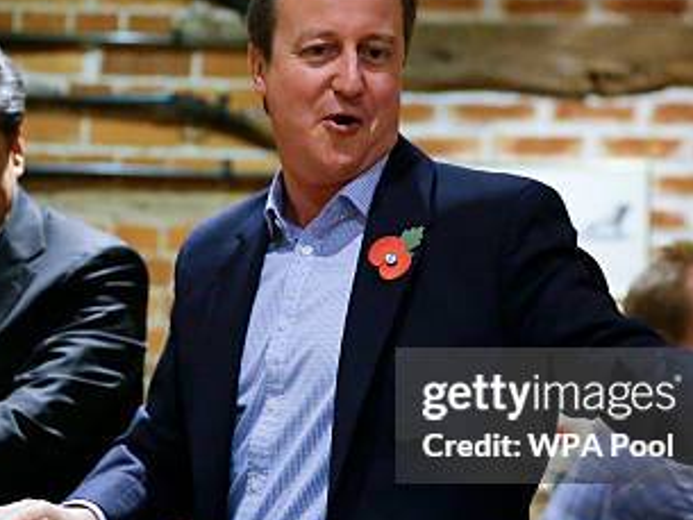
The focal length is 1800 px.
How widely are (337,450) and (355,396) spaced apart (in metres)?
0.06

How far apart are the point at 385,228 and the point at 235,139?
2.78 m

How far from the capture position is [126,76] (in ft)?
15.7

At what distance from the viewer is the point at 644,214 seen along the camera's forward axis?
4804 mm

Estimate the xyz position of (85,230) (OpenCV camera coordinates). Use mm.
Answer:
(-412, -47, 2825)

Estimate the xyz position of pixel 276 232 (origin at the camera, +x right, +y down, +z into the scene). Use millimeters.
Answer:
(-84, -33, 2149)

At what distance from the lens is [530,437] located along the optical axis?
200 centimetres

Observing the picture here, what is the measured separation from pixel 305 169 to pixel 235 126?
2.68m

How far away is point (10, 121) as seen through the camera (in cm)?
277

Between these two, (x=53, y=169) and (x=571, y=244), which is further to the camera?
(x=53, y=169)

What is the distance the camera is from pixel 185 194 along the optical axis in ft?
15.7

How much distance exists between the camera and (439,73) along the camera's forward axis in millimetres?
4792

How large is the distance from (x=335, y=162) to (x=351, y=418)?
12.4 inches

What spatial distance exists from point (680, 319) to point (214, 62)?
1984mm

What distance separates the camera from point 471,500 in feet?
6.33

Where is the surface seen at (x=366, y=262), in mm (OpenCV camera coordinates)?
(23, 3, 2013)

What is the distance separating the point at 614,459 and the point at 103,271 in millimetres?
941

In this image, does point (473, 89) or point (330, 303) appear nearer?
point (330, 303)

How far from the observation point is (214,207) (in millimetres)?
4760

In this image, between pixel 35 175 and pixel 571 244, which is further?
pixel 35 175

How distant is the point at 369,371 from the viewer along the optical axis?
194cm
